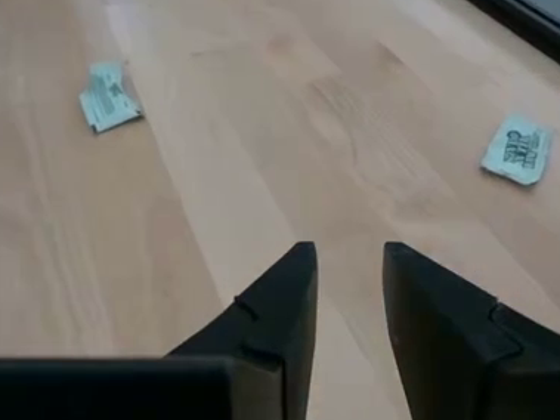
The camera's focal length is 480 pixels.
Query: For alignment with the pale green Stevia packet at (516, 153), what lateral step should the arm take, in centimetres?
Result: The arm's lateral step to align the jaws with the pale green Stevia packet at (516, 153) is 12.0 centimeters to the right.
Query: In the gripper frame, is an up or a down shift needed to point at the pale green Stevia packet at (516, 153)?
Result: In the end effector's frame, the vertical direction toward the pale green Stevia packet at (516, 153) is down.
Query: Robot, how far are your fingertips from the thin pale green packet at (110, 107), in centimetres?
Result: The separation between the fingertips and the thin pale green packet at (110, 107) measures 24.3 centimeters.
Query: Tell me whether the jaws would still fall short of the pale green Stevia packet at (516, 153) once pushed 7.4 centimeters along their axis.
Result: Yes
